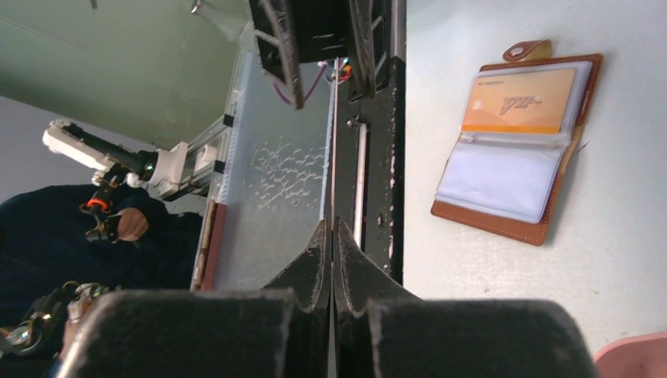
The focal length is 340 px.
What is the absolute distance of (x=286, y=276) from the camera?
87 millimetres

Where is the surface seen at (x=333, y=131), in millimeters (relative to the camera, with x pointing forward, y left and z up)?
(502, 5, 84)

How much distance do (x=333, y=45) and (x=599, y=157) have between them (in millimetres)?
210

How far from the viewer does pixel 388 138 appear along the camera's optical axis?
1.366 feet

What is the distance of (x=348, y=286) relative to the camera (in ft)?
0.257

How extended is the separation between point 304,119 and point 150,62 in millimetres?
1201

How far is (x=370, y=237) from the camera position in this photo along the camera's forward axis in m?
0.394

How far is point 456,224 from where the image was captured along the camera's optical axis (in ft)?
1.049

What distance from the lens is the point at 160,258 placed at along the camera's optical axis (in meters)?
1.016

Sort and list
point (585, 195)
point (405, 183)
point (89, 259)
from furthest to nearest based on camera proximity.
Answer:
point (89, 259), point (405, 183), point (585, 195)

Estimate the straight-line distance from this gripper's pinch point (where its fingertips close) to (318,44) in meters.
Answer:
0.132

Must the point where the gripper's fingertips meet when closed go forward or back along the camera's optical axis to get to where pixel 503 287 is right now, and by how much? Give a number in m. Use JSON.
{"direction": "forward", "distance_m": 0.124}

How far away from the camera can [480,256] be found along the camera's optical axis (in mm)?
294

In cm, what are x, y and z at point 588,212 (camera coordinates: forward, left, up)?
(24.3, -18.2, -1.7)

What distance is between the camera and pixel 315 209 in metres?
0.485

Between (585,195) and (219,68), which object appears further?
(219,68)

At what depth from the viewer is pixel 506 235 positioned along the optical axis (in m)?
0.273

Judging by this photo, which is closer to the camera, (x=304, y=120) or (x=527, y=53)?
(x=527, y=53)

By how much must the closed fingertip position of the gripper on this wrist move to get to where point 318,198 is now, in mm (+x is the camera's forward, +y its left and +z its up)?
(336, 23, 4)

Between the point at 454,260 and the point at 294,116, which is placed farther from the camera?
the point at 294,116

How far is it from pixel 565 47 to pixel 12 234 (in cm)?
124.8

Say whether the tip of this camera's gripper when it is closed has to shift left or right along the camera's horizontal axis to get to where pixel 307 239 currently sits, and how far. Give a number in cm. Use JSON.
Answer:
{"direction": "left", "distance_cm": 3.9}

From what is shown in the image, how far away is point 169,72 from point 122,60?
182 mm

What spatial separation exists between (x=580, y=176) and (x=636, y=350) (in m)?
0.122

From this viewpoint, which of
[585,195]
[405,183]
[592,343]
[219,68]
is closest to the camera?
[592,343]

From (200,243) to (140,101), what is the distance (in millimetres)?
1291

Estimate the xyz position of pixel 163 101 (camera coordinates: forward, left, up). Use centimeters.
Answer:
(164.3, 84.1, 42.4)
